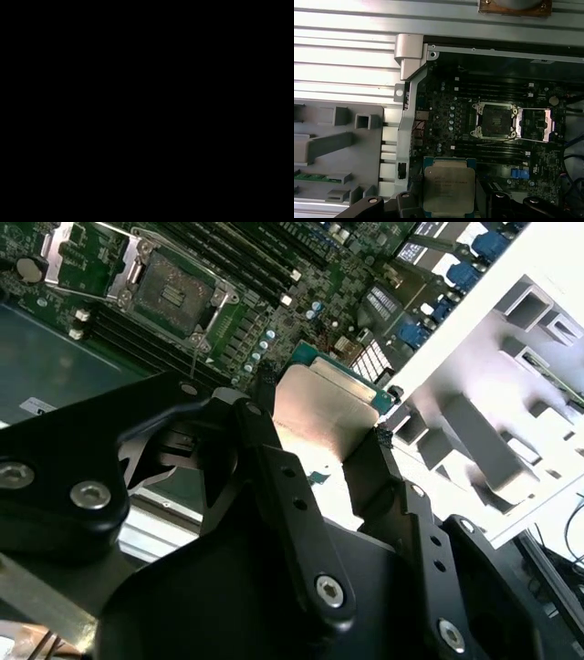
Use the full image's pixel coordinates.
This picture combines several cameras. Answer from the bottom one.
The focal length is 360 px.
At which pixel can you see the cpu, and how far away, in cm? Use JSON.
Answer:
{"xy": [330, 409], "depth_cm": 14.6}

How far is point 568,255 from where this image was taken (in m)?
0.32

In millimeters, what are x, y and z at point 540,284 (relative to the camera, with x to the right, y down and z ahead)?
(235, -146, 336)

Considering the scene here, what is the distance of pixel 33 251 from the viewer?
0.31m

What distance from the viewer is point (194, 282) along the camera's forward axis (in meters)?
0.32

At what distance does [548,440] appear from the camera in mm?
420

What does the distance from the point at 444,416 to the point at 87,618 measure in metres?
0.41

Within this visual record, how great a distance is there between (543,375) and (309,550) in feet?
1.34

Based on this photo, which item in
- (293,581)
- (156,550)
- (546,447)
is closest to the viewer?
(293,581)

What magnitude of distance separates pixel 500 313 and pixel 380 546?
1.097ft

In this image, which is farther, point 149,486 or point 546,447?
point 546,447

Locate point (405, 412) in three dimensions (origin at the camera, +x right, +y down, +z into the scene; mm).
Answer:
(117, -27, 368)

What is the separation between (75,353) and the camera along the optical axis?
0.34 meters

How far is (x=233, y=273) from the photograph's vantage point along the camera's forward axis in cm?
31.7

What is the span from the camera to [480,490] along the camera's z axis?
45.5 centimetres

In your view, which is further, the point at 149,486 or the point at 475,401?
the point at 475,401

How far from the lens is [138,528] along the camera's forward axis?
51.9cm

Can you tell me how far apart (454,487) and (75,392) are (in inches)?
17.43
